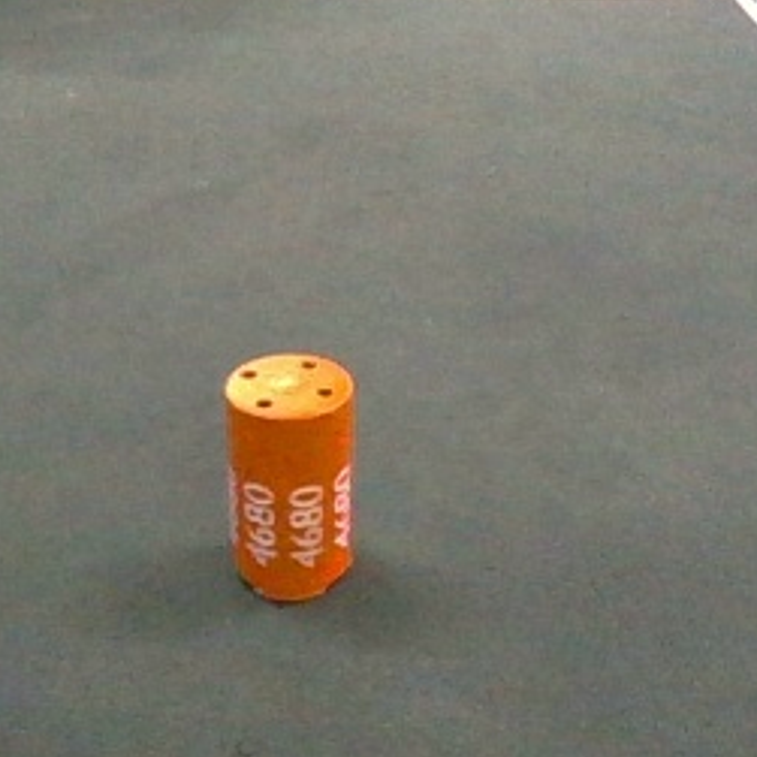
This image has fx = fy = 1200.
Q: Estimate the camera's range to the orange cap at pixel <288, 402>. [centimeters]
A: 41.2 cm
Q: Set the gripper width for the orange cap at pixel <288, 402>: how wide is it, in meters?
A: 0.043 m
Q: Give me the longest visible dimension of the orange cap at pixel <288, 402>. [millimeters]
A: 91 mm
